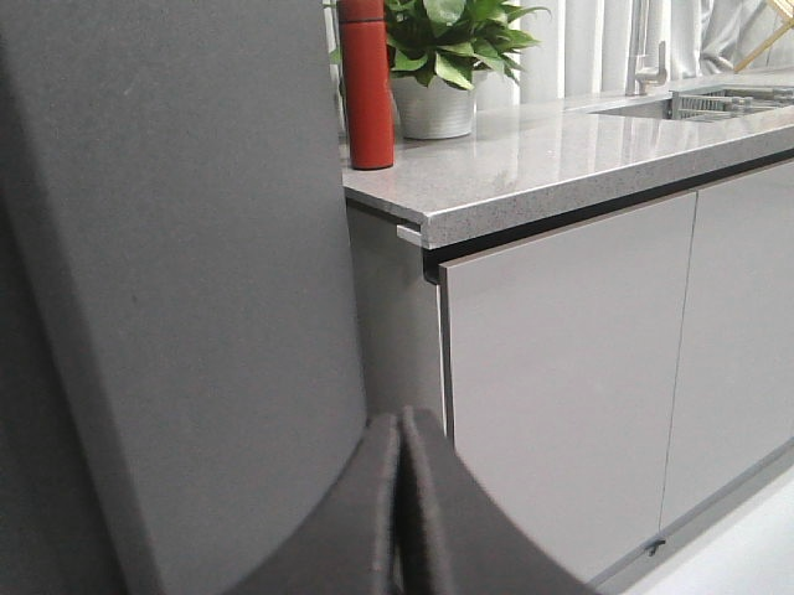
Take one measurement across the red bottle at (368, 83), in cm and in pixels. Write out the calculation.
Actual span ≈ 7.1 cm
Endpoints: (343, 86), (388, 82)
Span in the image = √((388 - 343)² + (86 - 82)²) = 45 px
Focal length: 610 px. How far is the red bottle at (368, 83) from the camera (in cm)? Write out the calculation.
Distance = focal length × actual span / span in the image = 610 × 7.1 / 45 = 96.2 cm
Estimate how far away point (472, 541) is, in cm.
7.2
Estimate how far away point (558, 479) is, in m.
1.031
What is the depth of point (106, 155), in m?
0.456
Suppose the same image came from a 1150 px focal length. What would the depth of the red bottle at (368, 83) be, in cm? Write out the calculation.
Distance = focal length × actual span / span in the image = 1150 × 7.1 / 45 = 181.4 cm
